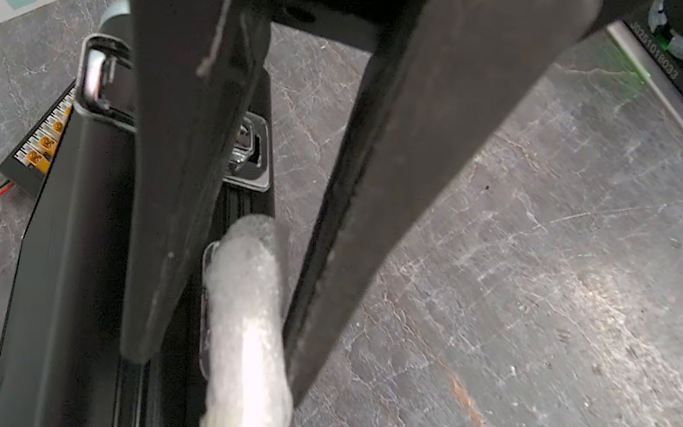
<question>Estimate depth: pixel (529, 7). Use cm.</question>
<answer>6.9</answer>
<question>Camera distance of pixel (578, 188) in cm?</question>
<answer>31.7</answer>
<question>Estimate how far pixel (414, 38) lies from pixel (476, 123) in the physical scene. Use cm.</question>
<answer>1.4</answer>
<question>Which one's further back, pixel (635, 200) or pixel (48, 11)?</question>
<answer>pixel (48, 11)</answer>
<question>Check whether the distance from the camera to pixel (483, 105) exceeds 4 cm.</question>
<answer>yes</answer>
